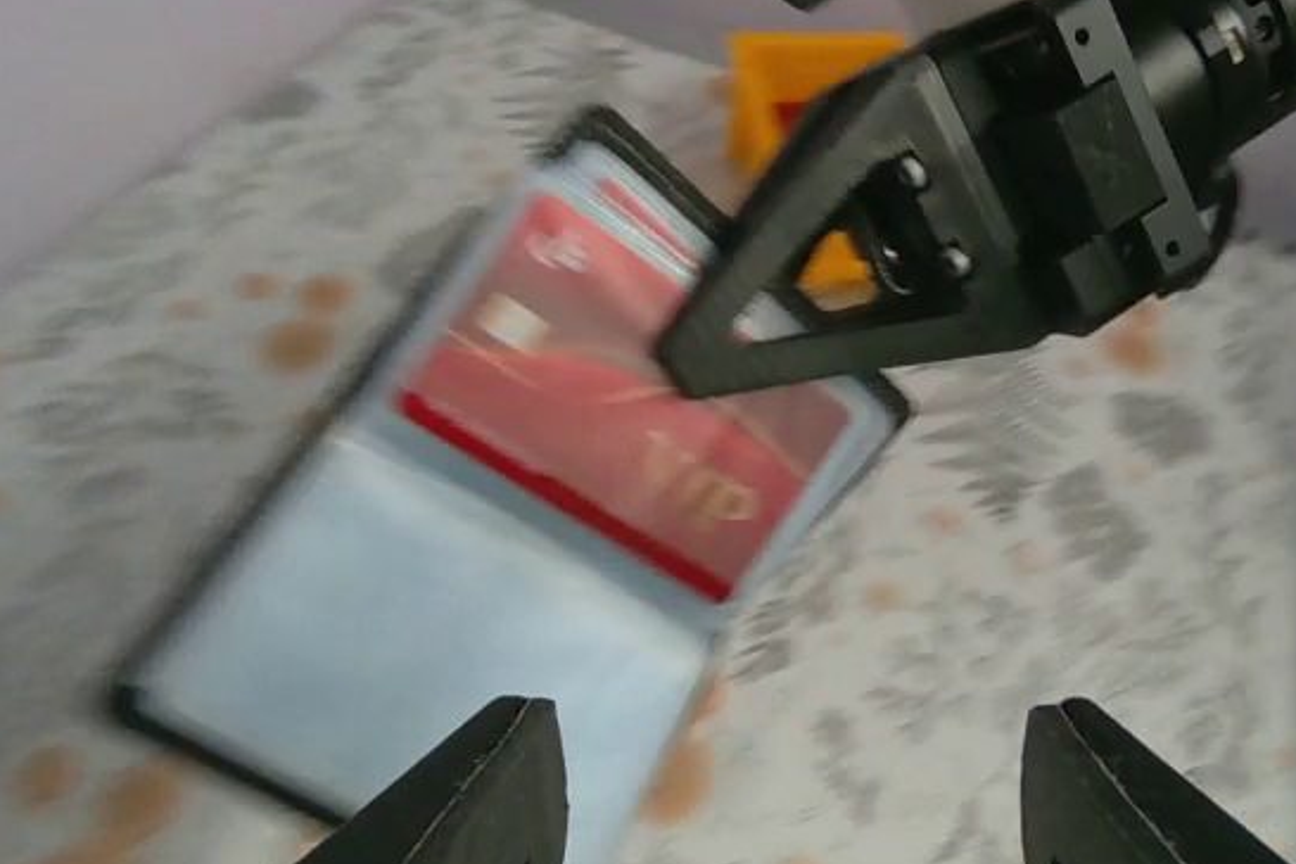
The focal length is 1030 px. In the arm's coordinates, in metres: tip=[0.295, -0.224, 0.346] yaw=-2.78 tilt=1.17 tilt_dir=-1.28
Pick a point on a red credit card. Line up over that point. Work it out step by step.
Red credit card: pixel (537, 388)
Spot straight below the gripper: below the picture
Gap right in the picture ≈ -0.043 m
Gap up in the picture ≈ 0.104 m
Picture right, in the arm's axes = (cos(yaw), sin(yaw)) = (cos(-2.78), sin(-2.78)) = (-0.935, -0.354)
Picture up, in the arm's axes = (-sin(yaw), cos(yaw)) = (0.354, -0.935)
Move = gap right × picture right + gap up × picture up = -0.043 × (-0.935, -0.354) + 0.104 × (0.354, -0.935) = (0.077, -0.082) m
New position = tip + move = (0.295, -0.224) + (0.077, -0.082) = (0.372, -0.306) m
Length of the move = √(0.077² + (-0.082)²) = 0.112 m
Lined up already (within 0.02 m)? 0.112 ≥ 0.02, so no
